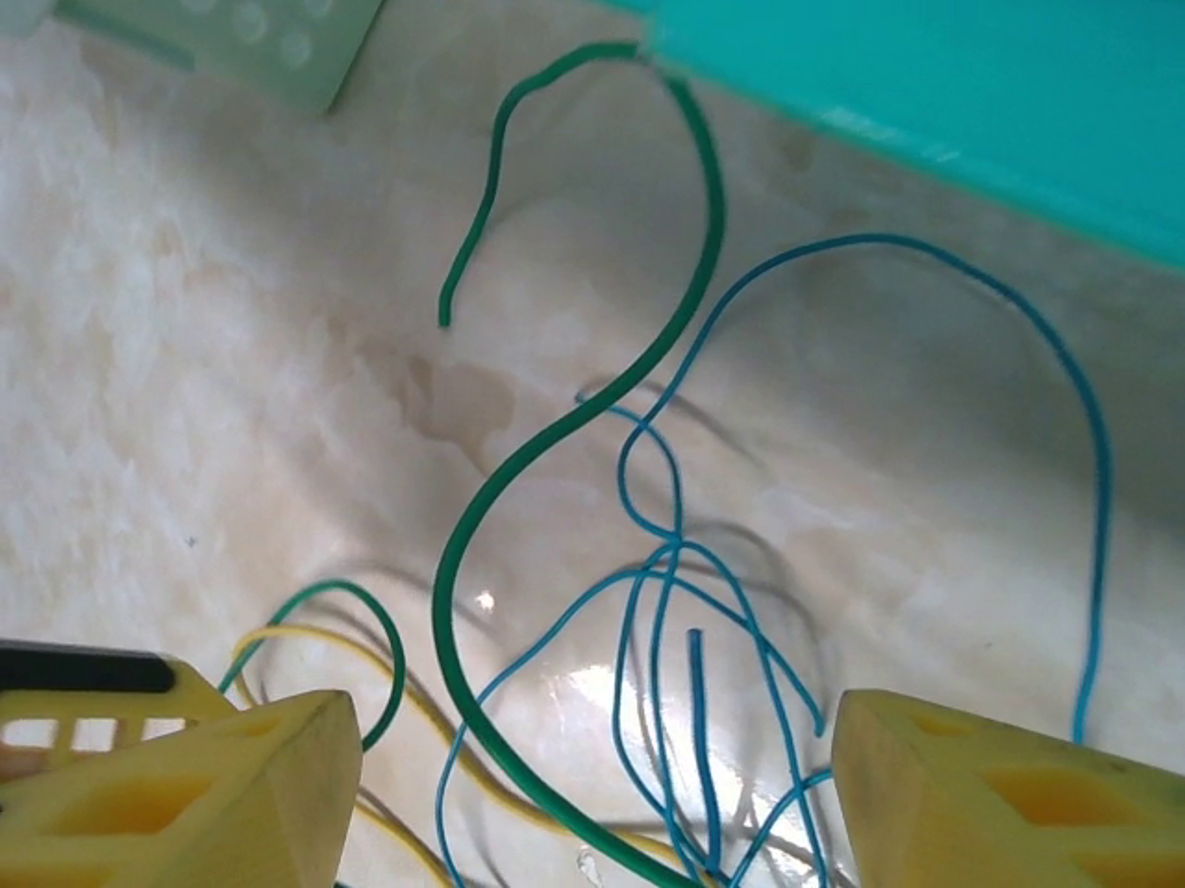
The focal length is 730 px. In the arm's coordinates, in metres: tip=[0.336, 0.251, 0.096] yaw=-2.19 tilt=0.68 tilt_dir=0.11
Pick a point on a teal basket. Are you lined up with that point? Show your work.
Teal basket: at (961, 102)
Going straight down, the gripper lands at: (765, 617)
Error right in the picture ≈ 0.044 m
Error up in the picture ≈ 0.061 m
Picture right, in the arm's axes = (cos(yaw), sin(yaw)) = (cos(-2.19), sin(-2.19)) = (-0.580, -0.814)
Picture up, in the arm's axes = (-sin(yaw), cos(yaw)) = (0.814, -0.580)
Move = error right × picture right + error up × picture up = 0.044 × (-0.580, -0.814) + 0.061 × (0.814, -0.580) = (0.024, -0.071) m
New position = tip + move = (0.336, 0.251) + (0.024, -0.071) = (0.360, 0.180) m
Length of the move = √(0.024² + (-0.071)²) = 0.075 m
Lined up (within 0.02 m)? 0.075 ≥ 0.02, so no
